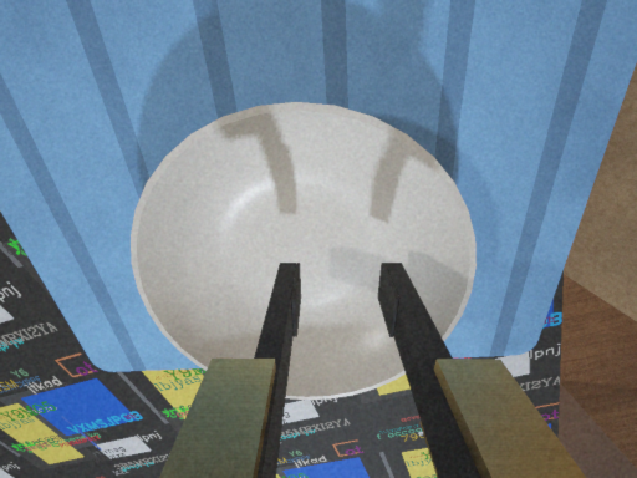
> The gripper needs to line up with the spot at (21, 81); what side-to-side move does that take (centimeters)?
16.4 to the left
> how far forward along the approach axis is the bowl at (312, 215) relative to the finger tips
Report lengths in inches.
1.3
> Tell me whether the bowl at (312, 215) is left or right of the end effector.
left
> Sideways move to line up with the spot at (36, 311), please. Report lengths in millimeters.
224 to the left
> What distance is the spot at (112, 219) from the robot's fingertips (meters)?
0.147
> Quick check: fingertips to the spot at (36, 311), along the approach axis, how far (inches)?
1.5
